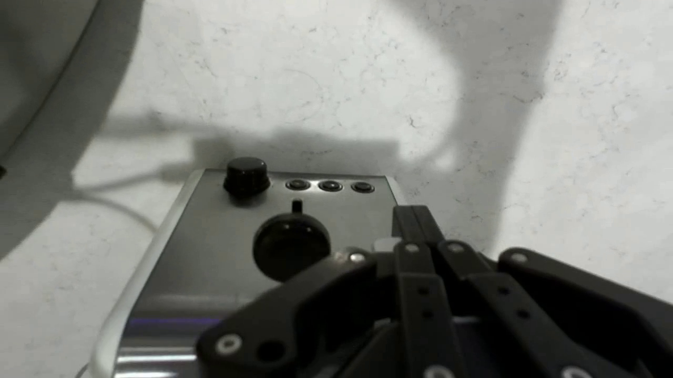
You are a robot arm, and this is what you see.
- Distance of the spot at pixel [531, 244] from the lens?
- Approximately 14.3in.
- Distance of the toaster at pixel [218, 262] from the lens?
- Approximately 7.4in.
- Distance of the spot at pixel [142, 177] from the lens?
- Approximately 11.6in.
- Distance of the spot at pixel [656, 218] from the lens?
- Approximately 14.2in.
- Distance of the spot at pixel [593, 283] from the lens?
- Approximately 4.2in.
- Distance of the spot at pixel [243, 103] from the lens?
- Approximately 10.9in.
